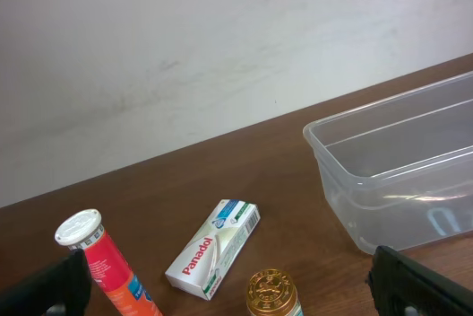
### Say how far the small gold-capped jar seen at (272, 295) is from the white cap seen at (79, 226). Reply in plain English.
The distance from the small gold-capped jar to the white cap is 14.6 centimeters.

### How long is the white Panadol box in actual size? Reply in plain English.
The longest side of the white Panadol box is approximately 12.0 centimeters.

### Can I get the width of the white Panadol box? Reply in plain English.
The width across the white Panadol box works out to 5.3 centimeters.

### How far is the small gold-capped jar from me, looking through this camera? Reply in plain English.
The depth of the small gold-capped jar is 21.0 centimeters.

